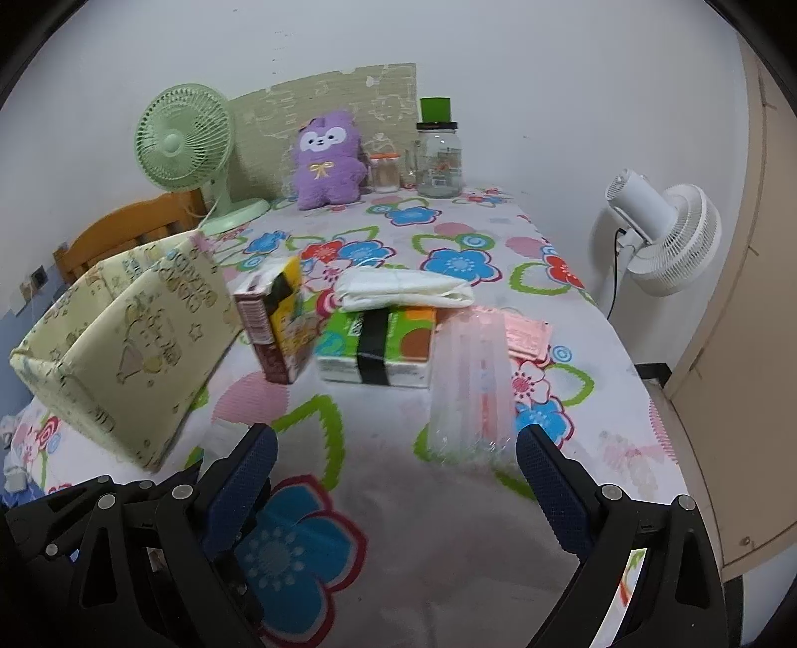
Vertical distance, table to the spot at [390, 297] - 40 millimetres
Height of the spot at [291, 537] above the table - 0 millimetres
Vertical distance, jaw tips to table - 32 millimetres
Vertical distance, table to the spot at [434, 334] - 22 millimetres
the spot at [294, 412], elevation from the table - 0 millimetres
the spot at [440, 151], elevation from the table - 87 millimetres
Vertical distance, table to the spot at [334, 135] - 129 millimetres
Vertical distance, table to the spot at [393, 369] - 15 millimetres
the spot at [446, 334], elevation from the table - 21 millimetres
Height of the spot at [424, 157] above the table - 75 millimetres
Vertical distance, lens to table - 145 millimetres
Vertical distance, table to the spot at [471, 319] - 23 millimetres
